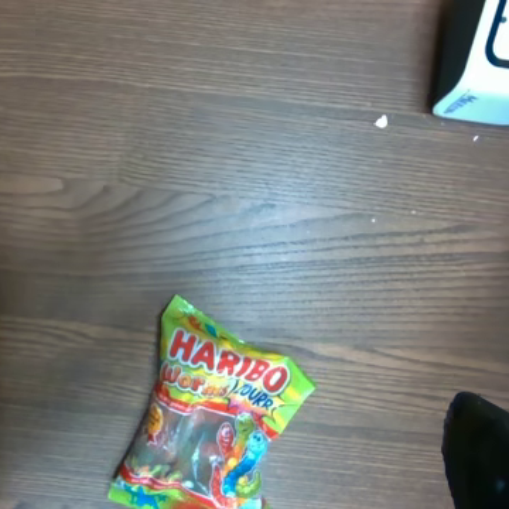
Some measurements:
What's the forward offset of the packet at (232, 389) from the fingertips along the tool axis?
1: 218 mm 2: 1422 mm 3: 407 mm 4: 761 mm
1: 218 mm
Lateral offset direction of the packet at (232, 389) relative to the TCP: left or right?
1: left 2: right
2: right
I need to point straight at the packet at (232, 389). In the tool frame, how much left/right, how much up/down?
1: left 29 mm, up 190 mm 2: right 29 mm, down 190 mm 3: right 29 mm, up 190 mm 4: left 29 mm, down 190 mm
2: right 29 mm, down 190 mm
